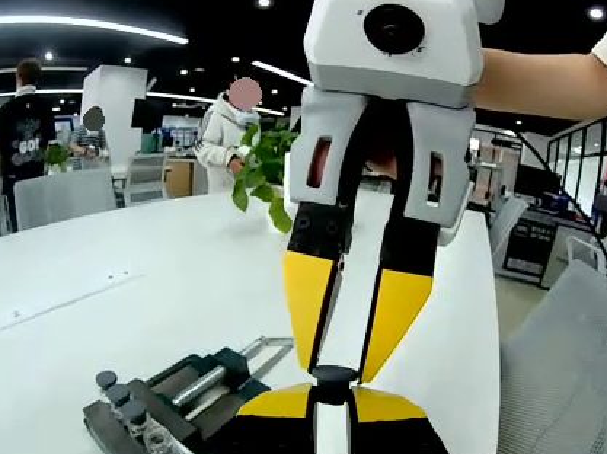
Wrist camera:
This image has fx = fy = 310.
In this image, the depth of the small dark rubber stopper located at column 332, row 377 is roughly 4.3 in.
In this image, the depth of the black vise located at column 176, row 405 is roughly 7.8 in.
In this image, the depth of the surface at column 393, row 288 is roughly 4.4 in.
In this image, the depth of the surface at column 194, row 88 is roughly 223.6 in.
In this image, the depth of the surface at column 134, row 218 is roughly 36.5 in.
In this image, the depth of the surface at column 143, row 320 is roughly 14.6 in.
